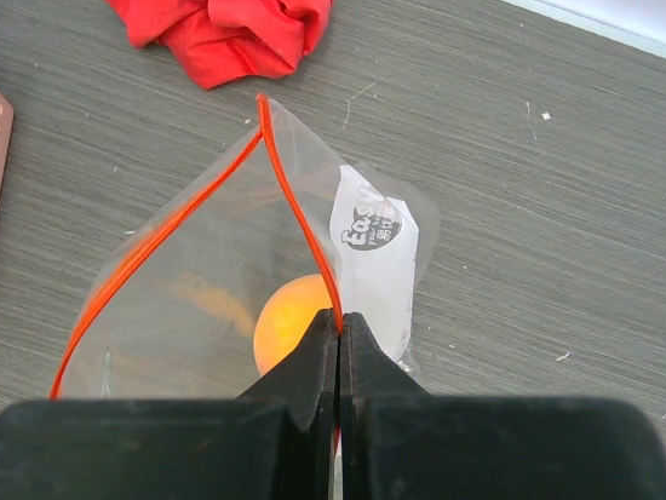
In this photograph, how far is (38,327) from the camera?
0.349 metres

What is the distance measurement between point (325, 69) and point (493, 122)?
6.10 inches

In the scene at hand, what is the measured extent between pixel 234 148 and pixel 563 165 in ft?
0.924

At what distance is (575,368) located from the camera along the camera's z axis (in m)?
0.358

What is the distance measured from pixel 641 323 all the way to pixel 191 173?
0.382m

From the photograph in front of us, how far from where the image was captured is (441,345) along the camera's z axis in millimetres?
359

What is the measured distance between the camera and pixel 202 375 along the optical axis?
354 mm

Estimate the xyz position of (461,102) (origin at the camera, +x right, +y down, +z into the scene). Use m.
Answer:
(0.114, -0.130, 0.420)

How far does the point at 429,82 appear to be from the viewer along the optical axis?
0.423m

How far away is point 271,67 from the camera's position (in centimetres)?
38.2

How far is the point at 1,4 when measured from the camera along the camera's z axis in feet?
1.391

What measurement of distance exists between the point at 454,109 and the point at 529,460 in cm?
42.0

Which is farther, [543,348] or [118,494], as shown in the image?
[543,348]

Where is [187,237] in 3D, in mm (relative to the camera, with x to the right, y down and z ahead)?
(-116, -9, 381)

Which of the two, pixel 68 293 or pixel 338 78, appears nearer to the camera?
pixel 68 293

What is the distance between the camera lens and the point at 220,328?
0.365 metres

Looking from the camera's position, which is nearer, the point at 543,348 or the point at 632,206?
the point at 543,348

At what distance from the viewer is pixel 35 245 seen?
36.6cm

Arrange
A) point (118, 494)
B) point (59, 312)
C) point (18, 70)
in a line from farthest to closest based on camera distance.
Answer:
point (18, 70) → point (59, 312) → point (118, 494)

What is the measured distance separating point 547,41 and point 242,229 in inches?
13.08

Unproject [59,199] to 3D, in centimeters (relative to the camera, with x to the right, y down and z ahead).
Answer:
(-21.4, -4.0, 37.7)

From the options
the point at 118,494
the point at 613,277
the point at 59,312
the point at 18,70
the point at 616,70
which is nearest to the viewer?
the point at 118,494

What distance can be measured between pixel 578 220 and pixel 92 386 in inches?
15.93
